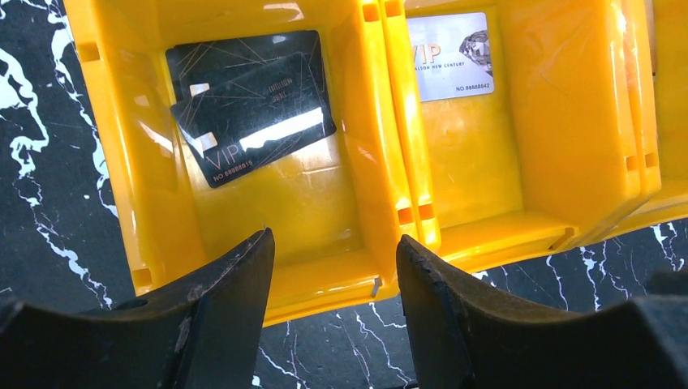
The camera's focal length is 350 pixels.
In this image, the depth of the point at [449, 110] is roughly 23.6 centimeters.
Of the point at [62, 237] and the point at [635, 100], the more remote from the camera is the point at [62, 237].
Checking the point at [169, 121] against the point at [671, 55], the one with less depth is the point at [169, 121].
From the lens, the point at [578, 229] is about 20.8 centimeters away.
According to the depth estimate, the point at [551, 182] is 22.2 centimeters from the camera.
